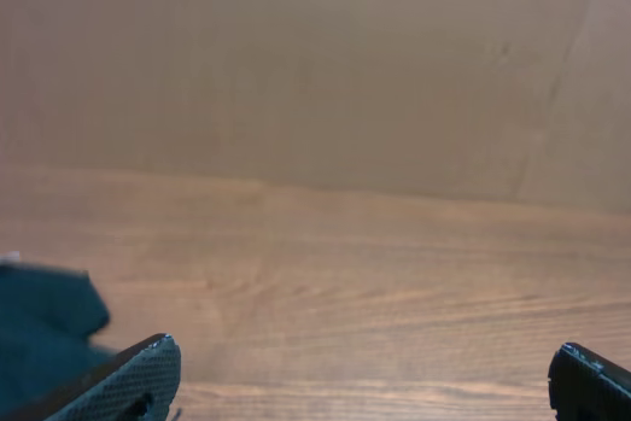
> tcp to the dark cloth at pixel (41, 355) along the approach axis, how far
The dark cloth at pixel (41, 355) is 10.5 cm ahead.
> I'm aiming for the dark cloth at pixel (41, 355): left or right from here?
Easy: left.
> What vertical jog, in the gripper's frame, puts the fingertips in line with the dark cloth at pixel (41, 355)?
For the arm to point straight at the dark cloth at pixel (41, 355), its up/down shift in the gripper's frame is 10.8 cm down.
